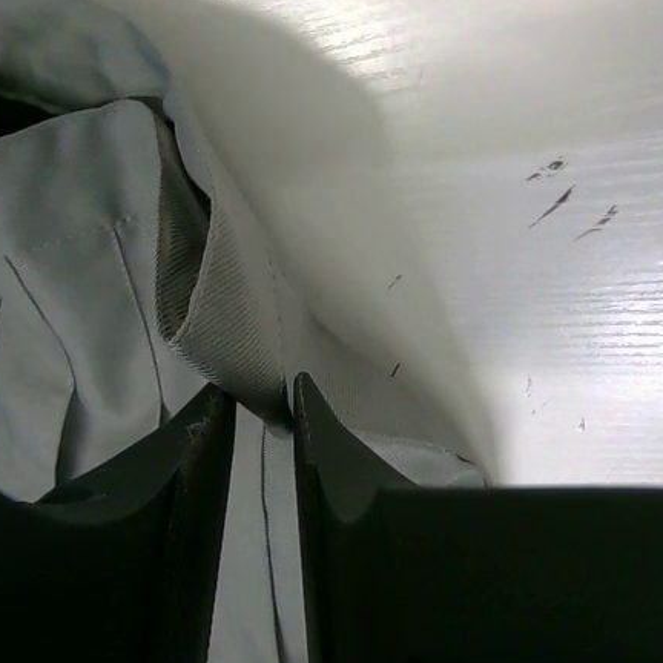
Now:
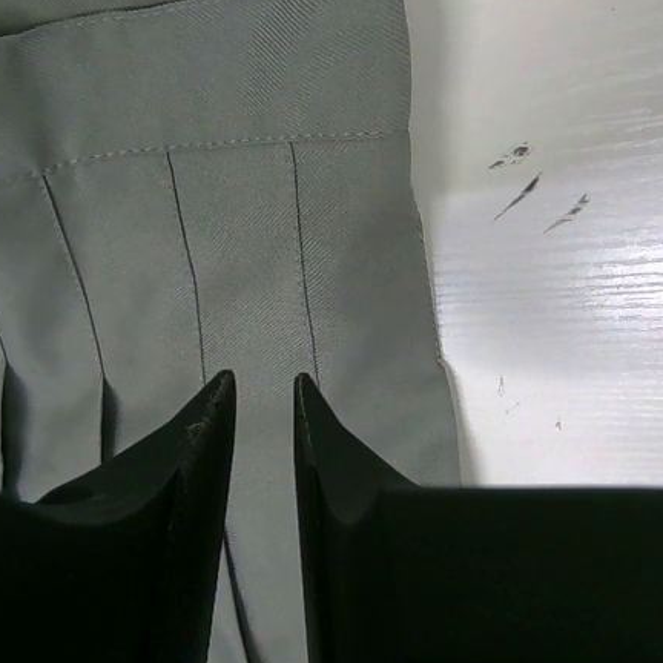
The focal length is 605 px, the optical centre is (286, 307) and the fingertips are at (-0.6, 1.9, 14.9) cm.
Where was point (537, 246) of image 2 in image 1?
[568, 253]
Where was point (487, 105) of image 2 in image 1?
[526, 122]
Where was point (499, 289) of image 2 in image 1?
[531, 293]
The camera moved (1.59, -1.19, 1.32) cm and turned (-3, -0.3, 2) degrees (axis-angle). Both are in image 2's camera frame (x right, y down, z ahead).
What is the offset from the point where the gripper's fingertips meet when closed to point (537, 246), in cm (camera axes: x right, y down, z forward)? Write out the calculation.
In image 1: (568, 253)
Lens distortion: small
Without the rotation = (568, 253) rotated by (3, 0.3, -2) degrees = (571, 211)
Parallax in y = 211 - 246 = -35 px
Pixels from centre = 211 - 307 = -96 px
Depth = (focal length * move down - pixels from centre * move ahead) / parallax = (605 * (-1.19) - (-96) * 1.32) / (-35) = (-719.95 - (-126.72)) / (-35) = -593.23 / (-35) = 16.9 cm
Right of the camera = (x - centre x) * depth / focal length = (537 - 286) * 16.9 / 605 = 7.0 cm
Down from the camera = (y - centre y) * depth / focal length = (246 - 307) * 16.9 / 605 = -1.7 cm
From the fingertips = (right, down, depth) - fingertips = (7.0, -1.7, 16.9) - (-0.6, 1.9, 14.9) = (7.6, -3.6, 2.0) cm
Between the fingers? no
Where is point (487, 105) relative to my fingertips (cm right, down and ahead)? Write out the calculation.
In image 1: (526, 122)
Lens distortion: small
Without the rotation = (526, 122) rotated by (3, 0.3, -2) degrees = (527, 78)
Parallax in x = 527 - 487 = 40 px
Pixels from centre = 527 - 286 = 241 px
Depth = (focal length * move right - pixels from centre * move ahead) / parallax = (605 * 1.59 - 241 * 1.32) / 40 = (961.95 - 318.12) / 40 = 643.83 / 40 = 16.1 cm
Right of the camera = (x - centre x) * depth / focal length = (487 - 286) * 16.1 / 605 = 5.3 cm
Down from the camera = (y - centre y) * depth / focal length = (105 - 307) * 16.1 / 605 = -5.4 cm
From the fingertips = (right, down, depth) - fingertips = (5.3, -5.4, 16.1) - (-0.6, 1.9, 14.9) = (5.9, -7.3, 1.2) cm
Between the fingers? no
